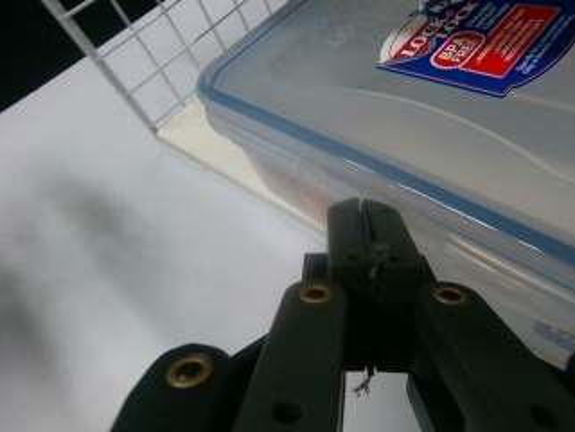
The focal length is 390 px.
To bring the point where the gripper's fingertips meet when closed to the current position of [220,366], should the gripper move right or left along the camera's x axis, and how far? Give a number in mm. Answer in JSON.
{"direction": "left", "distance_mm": 29}

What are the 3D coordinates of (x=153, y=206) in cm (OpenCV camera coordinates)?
(-8.3, -0.6, 25.2)

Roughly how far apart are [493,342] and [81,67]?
47.8 cm

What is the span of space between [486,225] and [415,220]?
0.022 m

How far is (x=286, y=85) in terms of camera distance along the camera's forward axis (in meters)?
0.163

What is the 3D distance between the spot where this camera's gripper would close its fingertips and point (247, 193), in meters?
0.125

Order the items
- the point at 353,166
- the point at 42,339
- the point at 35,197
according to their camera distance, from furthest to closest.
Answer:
the point at 35,197 → the point at 42,339 → the point at 353,166

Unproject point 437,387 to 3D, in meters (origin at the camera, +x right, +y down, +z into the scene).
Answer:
(0.028, 0.032, 0.071)

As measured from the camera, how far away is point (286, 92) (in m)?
0.159

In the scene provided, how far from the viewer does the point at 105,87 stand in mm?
381

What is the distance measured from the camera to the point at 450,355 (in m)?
0.061

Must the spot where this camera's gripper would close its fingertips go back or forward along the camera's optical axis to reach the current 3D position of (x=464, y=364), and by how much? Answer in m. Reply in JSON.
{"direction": "back", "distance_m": 0.054}

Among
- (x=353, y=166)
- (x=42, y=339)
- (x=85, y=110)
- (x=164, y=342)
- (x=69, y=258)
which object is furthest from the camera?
(x=85, y=110)

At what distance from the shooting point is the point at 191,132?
26.5cm

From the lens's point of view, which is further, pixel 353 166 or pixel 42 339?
pixel 42 339

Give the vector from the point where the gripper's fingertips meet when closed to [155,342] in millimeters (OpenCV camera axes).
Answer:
(-80, 53, 79)

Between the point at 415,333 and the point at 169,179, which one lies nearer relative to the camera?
the point at 415,333

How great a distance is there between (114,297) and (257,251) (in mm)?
82

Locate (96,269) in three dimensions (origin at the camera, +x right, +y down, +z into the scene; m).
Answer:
(-0.109, 0.031, 0.234)

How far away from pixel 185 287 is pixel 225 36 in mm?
252

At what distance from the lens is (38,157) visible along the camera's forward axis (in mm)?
338

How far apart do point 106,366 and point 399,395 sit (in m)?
0.136

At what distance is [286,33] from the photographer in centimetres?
18.7

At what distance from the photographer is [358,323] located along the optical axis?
8.3 cm

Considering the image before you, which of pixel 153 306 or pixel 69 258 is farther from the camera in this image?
pixel 69 258

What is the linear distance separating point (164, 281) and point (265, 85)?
11.4 centimetres

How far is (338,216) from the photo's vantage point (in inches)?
3.99
